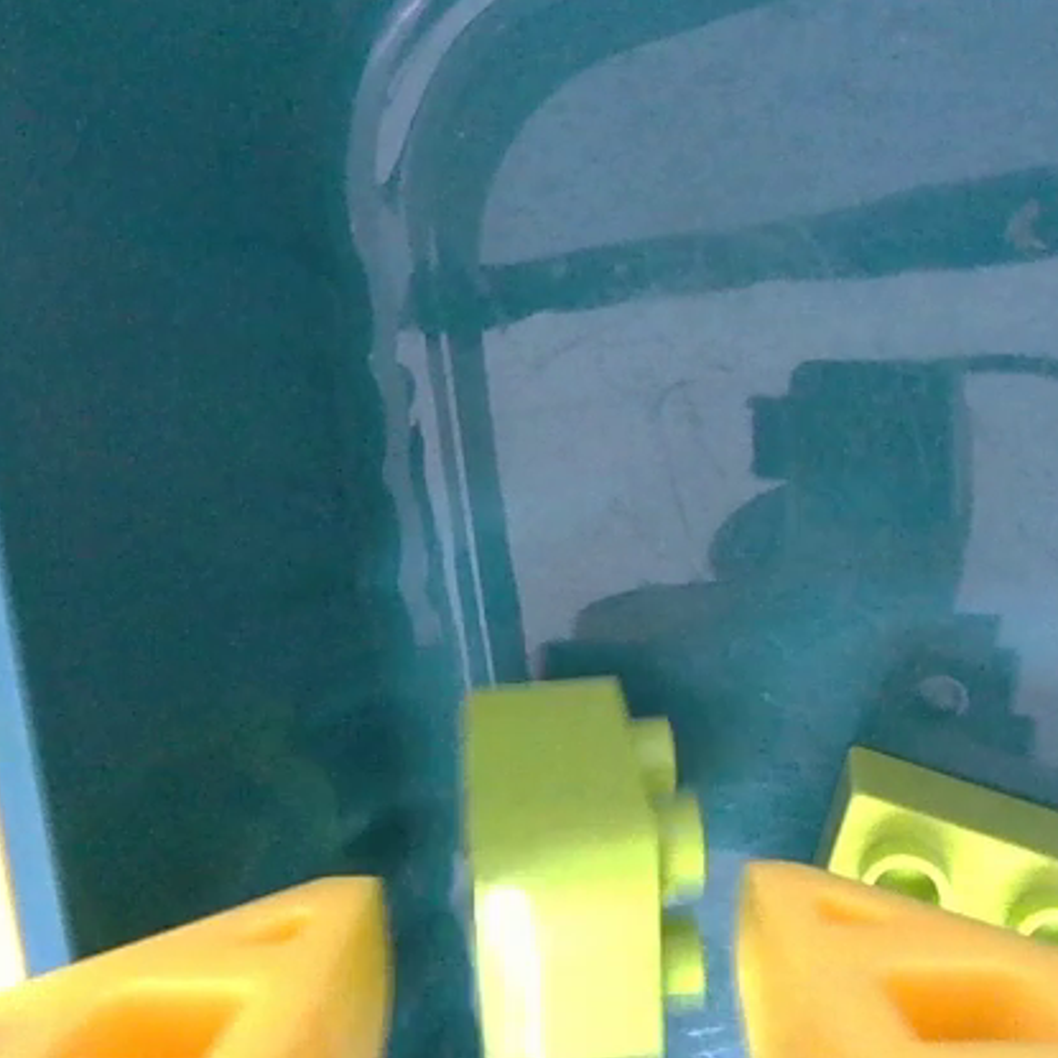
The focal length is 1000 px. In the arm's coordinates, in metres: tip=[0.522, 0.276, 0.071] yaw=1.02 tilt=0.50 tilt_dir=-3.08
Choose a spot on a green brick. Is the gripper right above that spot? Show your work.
Green brick: pixel (567, 908)
Where the gripper would land: (587, 878)
Offset right in the image ≈ -0.002 m
Offset up in the image ≈ -0.004 m
Image right, in the arm's axes = (cos(yaw), sin(yaw)) = (cos(1.02), sin(1.02)) = (0.523, 0.852)
Image up, in the arm's axes = (-sin(yaw), cos(yaw)) = (-0.852, 0.523)
Move = offset right × image right + offset up × image up = -0.002 × (0.523, 0.852) + (-0.004) × (-0.852, 0.523) = (0.002, -0.004) m
New position = tip + move = (0.522, 0.276) + (0.002, -0.004) = (0.524, 0.272) m
Distance to move = √(0.002² + (-0.004)²) = 0.004 m
Lined up (within 0.02 m)? 0.004 < 0.02, so yes
